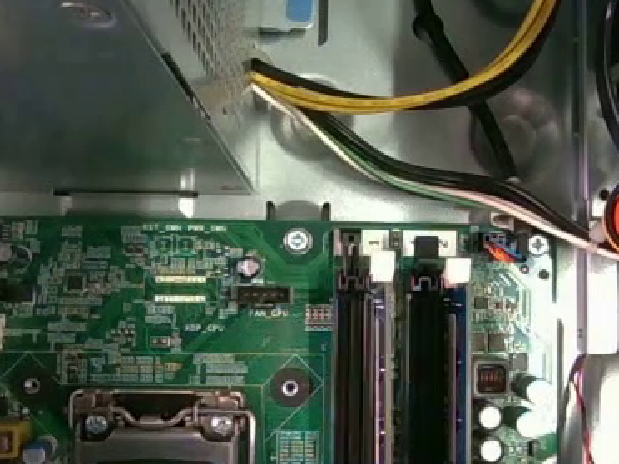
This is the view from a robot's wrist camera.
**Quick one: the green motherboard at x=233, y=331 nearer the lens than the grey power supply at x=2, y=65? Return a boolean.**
false

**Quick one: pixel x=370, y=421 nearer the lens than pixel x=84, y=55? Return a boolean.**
false

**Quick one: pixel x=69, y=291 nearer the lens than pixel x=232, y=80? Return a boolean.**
false

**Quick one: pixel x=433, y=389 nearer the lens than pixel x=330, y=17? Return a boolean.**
true

